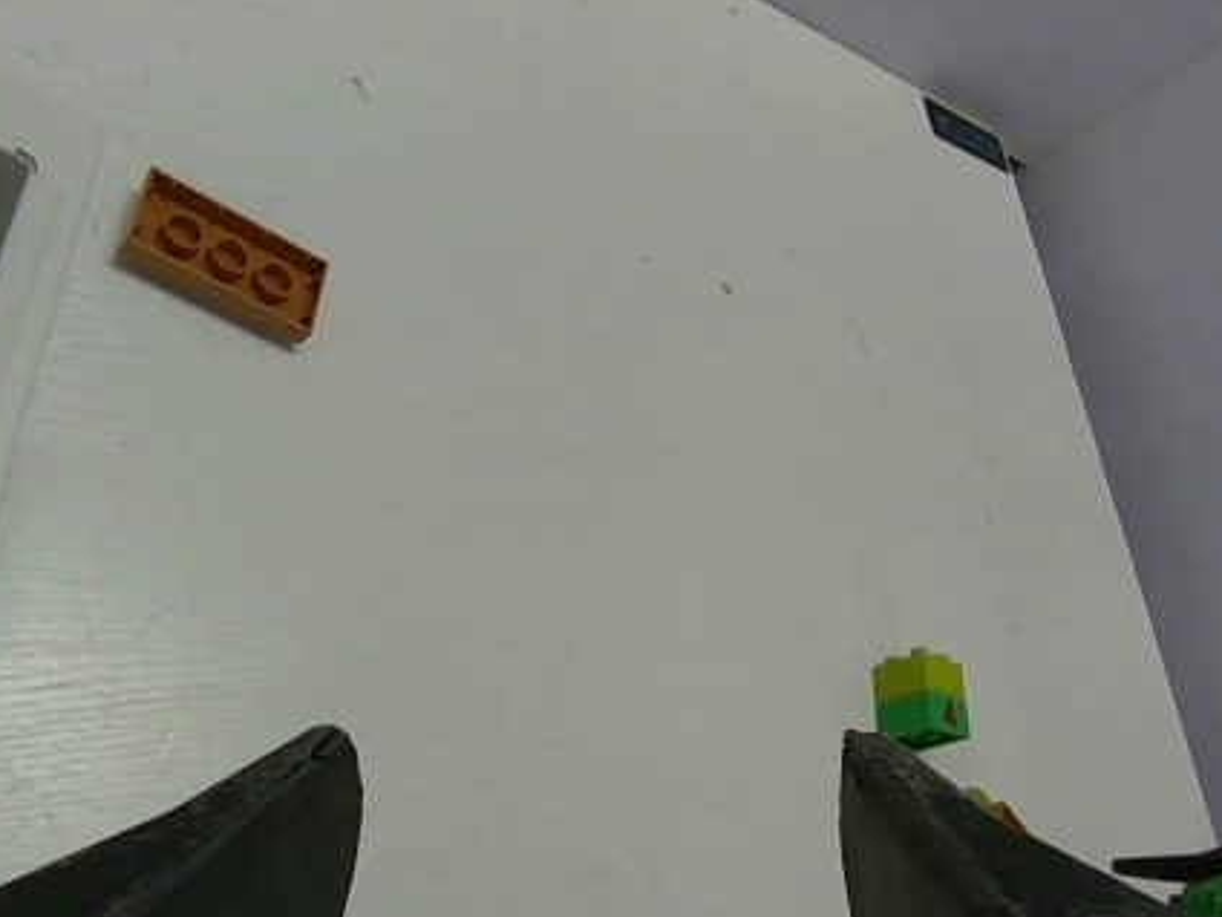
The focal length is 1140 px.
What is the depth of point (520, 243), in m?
0.486
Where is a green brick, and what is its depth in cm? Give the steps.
Position in the image: (923, 719)
Endpoints: (877, 720), (966, 720)
Size in the image = 966 - 877 = 89 px
Physical size ≈ 4.3 cm
Distance = focal length · physical size / size in the image = 1140 · 4.3 / 89 = 55.1 cm
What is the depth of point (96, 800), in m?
0.311
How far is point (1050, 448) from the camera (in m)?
0.778
